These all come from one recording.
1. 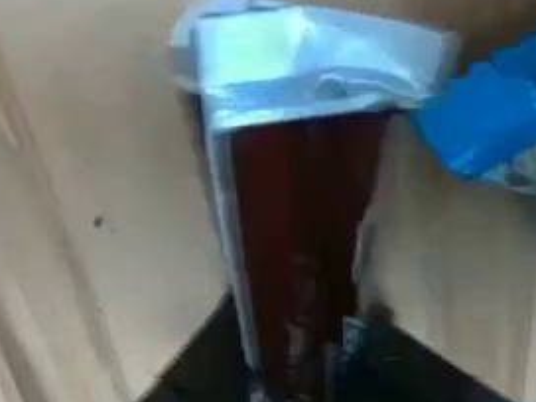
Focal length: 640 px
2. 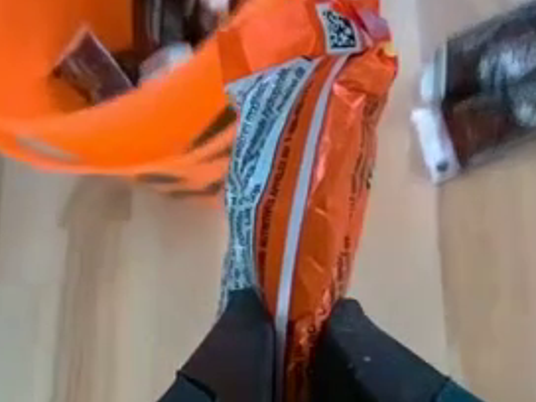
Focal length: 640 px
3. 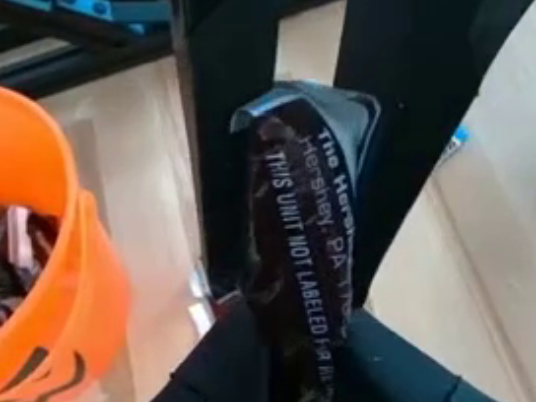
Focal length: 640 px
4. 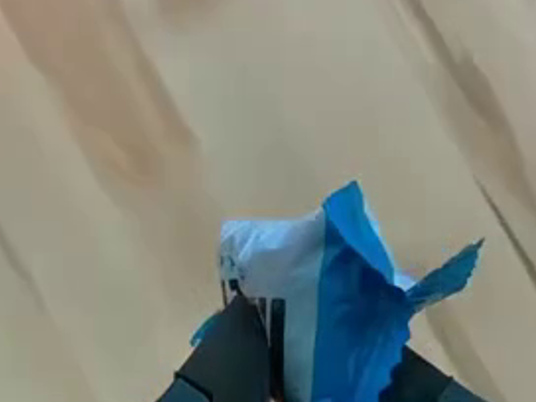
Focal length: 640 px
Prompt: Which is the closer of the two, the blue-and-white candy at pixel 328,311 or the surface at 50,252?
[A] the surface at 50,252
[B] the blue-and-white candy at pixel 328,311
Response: B

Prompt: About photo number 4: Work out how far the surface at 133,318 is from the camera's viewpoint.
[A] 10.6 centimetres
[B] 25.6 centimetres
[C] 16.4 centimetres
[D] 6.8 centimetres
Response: B

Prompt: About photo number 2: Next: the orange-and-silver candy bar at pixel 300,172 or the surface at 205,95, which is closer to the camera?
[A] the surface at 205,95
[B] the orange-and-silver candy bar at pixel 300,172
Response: B

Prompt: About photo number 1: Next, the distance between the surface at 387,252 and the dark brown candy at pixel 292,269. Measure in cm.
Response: 2.2 centimetres

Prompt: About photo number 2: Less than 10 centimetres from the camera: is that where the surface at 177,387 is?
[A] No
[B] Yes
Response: B

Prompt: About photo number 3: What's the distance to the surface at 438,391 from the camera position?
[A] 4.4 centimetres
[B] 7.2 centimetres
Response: B

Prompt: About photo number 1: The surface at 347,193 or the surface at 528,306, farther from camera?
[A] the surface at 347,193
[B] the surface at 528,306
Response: B

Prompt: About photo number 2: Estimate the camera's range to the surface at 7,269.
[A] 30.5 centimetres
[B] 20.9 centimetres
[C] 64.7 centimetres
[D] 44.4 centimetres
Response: A

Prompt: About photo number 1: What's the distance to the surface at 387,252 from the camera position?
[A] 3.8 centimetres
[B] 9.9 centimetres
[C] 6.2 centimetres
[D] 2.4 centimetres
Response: B

